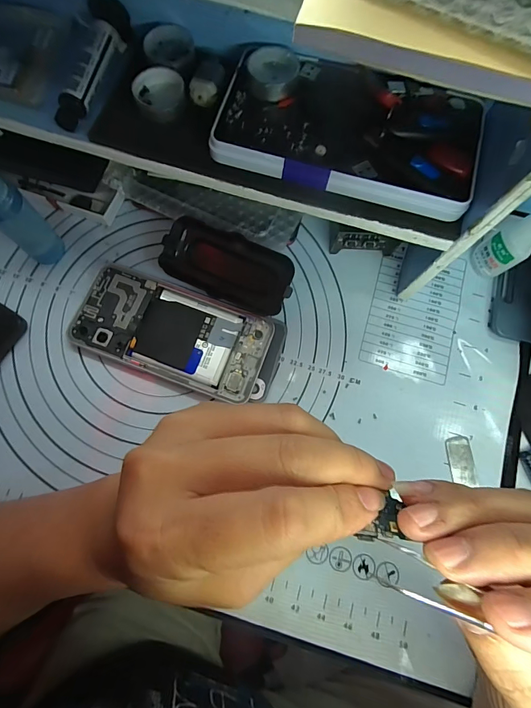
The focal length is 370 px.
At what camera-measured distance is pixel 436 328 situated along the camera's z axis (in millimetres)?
324

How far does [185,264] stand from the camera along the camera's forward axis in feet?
1.030

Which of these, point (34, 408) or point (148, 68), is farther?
point (34, 408)

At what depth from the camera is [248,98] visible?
0.801 feet

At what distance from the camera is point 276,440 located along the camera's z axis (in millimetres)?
136

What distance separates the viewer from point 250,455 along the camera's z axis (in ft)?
0.431

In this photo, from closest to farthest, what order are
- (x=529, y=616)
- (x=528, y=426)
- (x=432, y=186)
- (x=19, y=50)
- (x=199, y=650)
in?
(x=529, y=616) < (x=432, y=186) < (x=19, y=50) < (x=528, y=426) < (x=199, y=650)

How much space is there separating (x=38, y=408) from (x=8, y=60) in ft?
0.843

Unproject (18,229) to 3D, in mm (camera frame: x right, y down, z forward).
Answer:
(-188, -95, 270)

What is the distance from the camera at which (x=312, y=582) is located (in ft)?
0.915

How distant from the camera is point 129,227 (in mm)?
327

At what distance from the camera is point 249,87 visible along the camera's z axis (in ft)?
0.795

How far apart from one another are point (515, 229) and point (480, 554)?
0.259m

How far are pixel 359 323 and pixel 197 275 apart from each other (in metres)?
0.147

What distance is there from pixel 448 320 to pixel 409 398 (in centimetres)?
7.8

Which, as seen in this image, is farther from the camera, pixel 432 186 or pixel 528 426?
pixel 528 426

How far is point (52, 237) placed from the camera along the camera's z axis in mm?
311

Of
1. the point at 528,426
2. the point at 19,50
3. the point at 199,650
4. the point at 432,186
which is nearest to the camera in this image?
the point at 432,186

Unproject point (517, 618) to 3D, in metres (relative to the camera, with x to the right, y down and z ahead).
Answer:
(0.071, 0.075, 0.109)

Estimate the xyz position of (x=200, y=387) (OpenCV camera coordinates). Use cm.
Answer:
(-5.2, 2.6, 29.4)

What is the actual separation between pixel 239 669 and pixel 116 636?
198mm

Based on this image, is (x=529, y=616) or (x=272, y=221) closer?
(x=529, y=616)

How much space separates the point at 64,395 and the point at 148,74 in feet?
0.805
